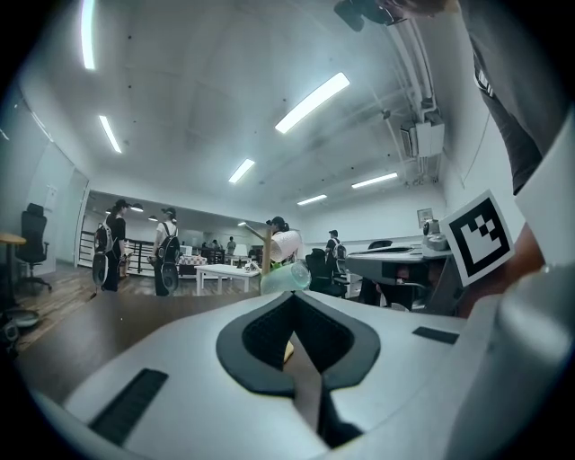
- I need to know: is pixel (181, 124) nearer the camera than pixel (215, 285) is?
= yes
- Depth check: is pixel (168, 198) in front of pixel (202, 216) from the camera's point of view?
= yes
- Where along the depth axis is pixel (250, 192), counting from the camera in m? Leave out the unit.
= 4.98
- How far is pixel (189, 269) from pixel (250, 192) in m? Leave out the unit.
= 3.36
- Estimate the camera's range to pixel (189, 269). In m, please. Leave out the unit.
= 3.44
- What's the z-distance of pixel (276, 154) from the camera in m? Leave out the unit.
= 3.41
